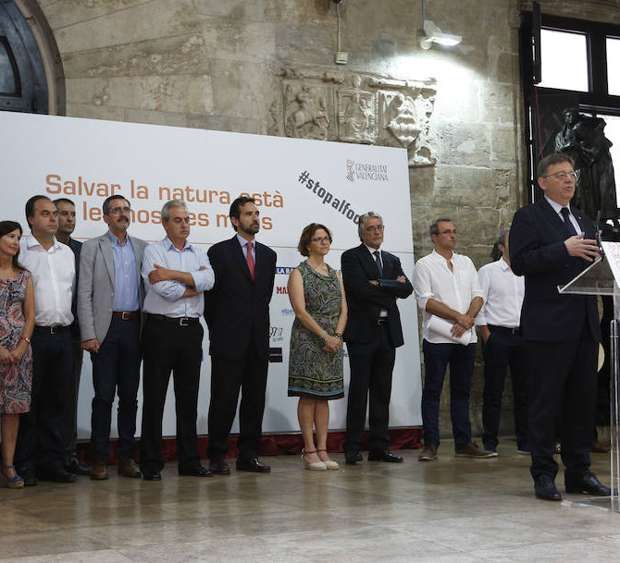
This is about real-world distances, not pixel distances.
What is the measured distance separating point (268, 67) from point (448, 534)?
5302 mm

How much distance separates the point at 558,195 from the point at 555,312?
0.56 m

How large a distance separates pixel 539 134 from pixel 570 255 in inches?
207

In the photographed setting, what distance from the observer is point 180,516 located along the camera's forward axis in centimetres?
419

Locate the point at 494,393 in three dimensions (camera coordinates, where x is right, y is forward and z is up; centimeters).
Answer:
(131, 706, -79)

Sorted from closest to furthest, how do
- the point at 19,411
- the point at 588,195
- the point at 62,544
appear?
the point at 62,544 < the point at 19,411 < the point at 588,195

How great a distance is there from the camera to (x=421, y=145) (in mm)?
8755

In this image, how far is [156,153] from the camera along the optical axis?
6.73 meters

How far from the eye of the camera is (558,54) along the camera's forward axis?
988cm

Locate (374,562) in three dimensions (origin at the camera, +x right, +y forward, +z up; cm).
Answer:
(21, 321, -91)

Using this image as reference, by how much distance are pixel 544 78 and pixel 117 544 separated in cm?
755

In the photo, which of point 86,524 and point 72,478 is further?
point 72,478

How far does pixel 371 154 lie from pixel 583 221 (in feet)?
9.91

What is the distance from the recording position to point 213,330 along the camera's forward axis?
5.97 meters

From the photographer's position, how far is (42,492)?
5.04 m

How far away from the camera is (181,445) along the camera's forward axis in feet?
19.0

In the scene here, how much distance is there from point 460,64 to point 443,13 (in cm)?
48

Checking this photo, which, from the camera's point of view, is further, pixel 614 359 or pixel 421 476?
pixel 421 476

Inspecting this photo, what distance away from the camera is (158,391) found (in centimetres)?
570

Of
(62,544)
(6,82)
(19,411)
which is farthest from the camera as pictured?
(6,82)

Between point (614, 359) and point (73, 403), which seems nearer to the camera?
point (614, 359)

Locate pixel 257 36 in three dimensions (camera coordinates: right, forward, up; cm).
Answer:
(-43, 817, 202)

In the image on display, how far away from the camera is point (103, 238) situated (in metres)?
5.82
